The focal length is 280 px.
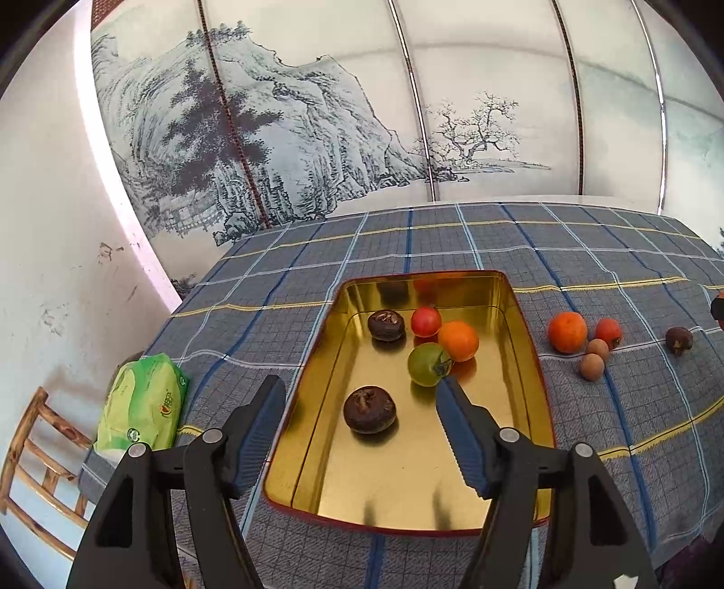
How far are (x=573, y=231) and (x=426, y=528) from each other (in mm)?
519

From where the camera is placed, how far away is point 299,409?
0.643 ft

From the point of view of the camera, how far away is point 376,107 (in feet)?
1.911

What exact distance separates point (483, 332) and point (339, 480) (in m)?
0.195

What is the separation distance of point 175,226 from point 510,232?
37.87 inches

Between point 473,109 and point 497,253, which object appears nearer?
point 497,253

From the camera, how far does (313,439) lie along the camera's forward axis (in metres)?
0.212

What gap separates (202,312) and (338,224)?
34.7 centimetres

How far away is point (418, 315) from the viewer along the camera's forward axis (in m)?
0.268

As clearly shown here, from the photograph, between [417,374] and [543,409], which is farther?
[417,374]

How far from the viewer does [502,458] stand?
0.065 metres

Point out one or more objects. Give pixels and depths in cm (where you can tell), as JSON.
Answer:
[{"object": "wooden chair", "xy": [32, 458]}, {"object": "gold-lined red tin", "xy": [520, 326], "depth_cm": 20.9}, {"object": "green packet", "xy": [143, 403], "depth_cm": 20.7}, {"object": "orange fruit", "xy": [567, 332], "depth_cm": 20.2}, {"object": "red fruit", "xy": [426, 321], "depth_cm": 26.3}]

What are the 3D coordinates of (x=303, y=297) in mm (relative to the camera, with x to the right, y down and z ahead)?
(-80, -15, 391)

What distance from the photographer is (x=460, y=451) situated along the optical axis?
8.0 cm

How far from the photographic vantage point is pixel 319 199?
2.435 feet

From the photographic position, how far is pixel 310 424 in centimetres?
21.3

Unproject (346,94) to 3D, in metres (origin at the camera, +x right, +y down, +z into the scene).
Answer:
(-0.035, -0.543, 0.560)

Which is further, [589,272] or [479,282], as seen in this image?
[589,272]
